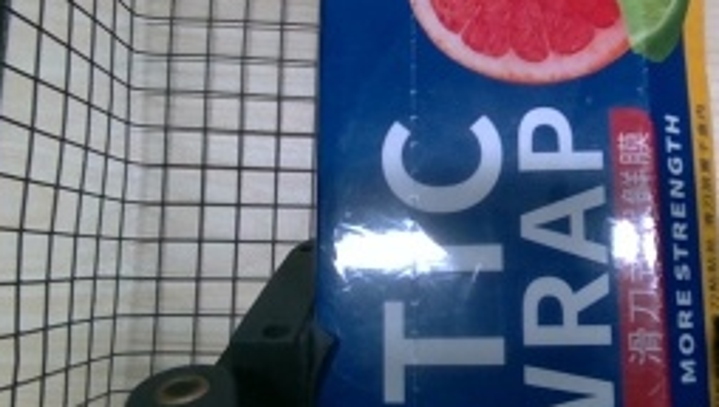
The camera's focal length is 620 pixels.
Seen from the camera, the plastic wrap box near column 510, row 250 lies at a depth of 3 inches.
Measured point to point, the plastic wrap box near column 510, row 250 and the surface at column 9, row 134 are 8 inches apart.
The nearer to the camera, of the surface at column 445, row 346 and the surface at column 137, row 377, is the surface at column 445, row 346.
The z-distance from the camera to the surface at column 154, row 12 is 9 inches.
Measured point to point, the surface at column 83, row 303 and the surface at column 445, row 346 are 7 inches apart.
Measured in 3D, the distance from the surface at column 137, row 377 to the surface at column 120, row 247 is 2 inches.
